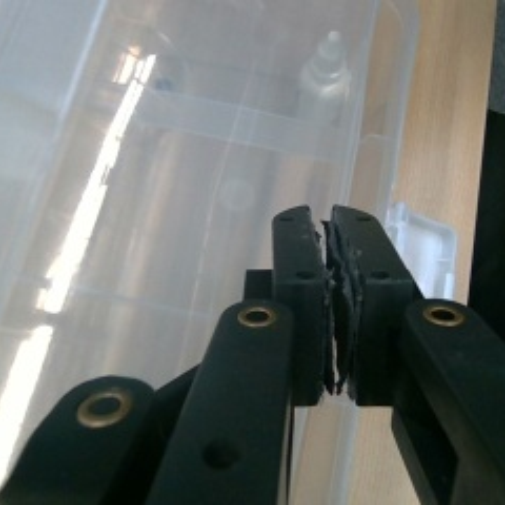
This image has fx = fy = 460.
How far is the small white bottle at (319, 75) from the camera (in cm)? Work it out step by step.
Actual size ≈ 3.6 cm
Endpoints: (301, 71), (348, 82)
Size in the image = √((348 − 301)² + (82 − 71)²) = 48 px
Depth = focal length × actual size / size in the image = 460 × 3.6 / 48 = 34.5 cm
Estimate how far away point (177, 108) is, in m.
0.33
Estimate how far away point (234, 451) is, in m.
0.05
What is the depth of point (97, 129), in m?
0.32
